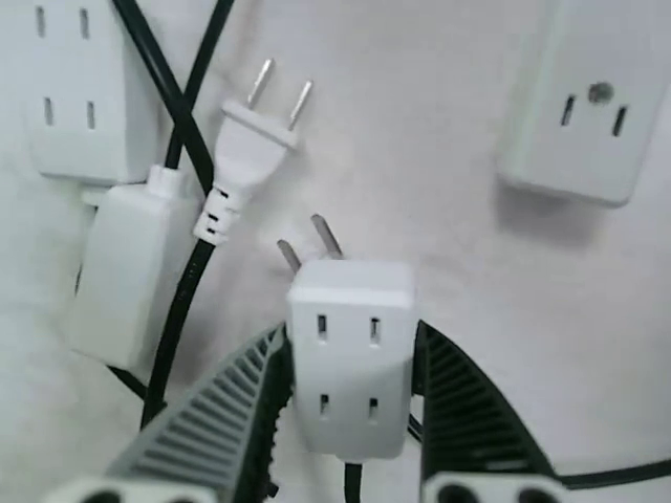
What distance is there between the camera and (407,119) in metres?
0.12

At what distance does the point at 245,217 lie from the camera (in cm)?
13.2

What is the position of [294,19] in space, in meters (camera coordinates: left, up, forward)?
(0.007, 0.054, 0.115)

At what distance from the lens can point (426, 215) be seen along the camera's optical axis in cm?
13.0

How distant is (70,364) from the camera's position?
0.512 feet

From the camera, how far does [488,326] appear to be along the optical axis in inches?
5.50

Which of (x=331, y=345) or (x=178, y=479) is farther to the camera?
(x=331, y=345)

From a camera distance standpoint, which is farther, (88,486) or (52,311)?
(52,311)

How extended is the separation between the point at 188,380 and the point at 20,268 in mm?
61

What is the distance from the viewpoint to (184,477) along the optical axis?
0.262 ft

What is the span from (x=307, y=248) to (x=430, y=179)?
0.126ft

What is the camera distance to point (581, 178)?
0.372ft

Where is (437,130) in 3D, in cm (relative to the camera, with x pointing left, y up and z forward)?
(-2.9, 2.9, 12.2)

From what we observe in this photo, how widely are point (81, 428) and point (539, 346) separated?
153mm

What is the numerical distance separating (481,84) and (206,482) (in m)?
0.10

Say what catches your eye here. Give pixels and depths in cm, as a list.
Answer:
- white outlet block (351, 389): 11.5 cm

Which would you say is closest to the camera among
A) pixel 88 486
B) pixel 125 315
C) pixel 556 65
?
pixel 88 486

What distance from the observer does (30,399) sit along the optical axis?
16.3cm
